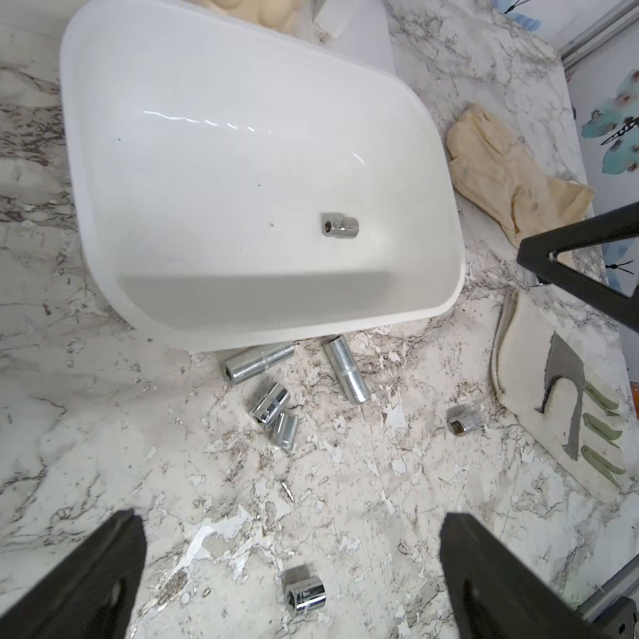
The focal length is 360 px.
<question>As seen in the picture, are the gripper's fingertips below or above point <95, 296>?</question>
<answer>below</answer>
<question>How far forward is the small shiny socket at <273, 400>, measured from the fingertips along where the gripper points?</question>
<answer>around 12.1 centimeters</answer>
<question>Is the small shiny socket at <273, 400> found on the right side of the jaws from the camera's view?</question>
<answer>nope</answer>
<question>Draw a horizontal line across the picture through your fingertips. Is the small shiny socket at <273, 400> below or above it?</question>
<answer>above</answer>
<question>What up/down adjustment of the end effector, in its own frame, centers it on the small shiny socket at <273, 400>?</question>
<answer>down 5.5 centimeters</answer>
